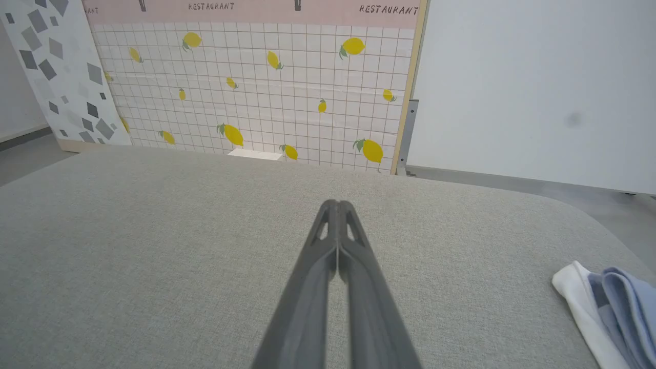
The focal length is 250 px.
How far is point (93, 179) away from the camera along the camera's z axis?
433 mm

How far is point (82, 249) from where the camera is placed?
29.3 centimetres

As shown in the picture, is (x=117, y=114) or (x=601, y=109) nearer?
(x=601, y=109)

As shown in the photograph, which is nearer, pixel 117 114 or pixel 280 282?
pixel 280 282

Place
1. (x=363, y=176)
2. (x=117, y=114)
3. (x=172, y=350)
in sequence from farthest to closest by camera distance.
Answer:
(x=117, y=114) > (x=363, y=176) > (x=172, y=350)

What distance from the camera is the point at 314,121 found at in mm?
974

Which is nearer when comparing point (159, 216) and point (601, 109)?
point (159, 216)

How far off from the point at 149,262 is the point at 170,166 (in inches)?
9.79

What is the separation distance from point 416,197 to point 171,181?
0.413m

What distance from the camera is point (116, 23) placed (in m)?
0.924

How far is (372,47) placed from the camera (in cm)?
81.0

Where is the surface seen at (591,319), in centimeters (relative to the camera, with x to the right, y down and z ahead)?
(25.3, 13.1, 23.0)

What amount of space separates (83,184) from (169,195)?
17.7 centimetres

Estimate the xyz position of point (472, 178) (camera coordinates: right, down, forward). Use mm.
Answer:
(649, -26, 1135)

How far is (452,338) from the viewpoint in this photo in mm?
222

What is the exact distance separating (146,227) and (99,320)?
123 millimetres

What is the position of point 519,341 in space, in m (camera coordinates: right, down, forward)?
(0.172, 0.142, 0.221)

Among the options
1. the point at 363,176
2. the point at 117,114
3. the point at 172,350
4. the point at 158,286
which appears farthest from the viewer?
the point at 117,114

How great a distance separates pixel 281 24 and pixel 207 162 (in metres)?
0.586

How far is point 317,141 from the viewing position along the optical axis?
1.012m

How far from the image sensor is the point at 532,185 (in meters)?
1.106

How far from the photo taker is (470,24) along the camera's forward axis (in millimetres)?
863

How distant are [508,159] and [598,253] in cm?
87.2
